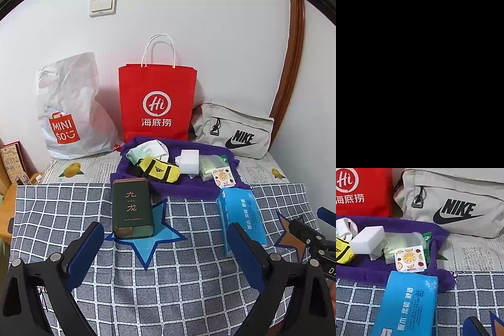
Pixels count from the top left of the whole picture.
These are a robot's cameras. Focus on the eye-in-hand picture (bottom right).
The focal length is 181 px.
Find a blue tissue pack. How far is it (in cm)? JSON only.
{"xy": [407, 318], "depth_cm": 26.2}
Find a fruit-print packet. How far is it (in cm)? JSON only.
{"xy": [410, 259], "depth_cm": 39.0}
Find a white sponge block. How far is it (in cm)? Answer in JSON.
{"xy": [368, 239], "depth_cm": 38.4}
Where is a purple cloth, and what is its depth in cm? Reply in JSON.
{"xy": [363, 271], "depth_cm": 36.5}
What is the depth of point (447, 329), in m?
0.302
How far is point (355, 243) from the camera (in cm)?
38.5
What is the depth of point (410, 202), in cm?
48.7
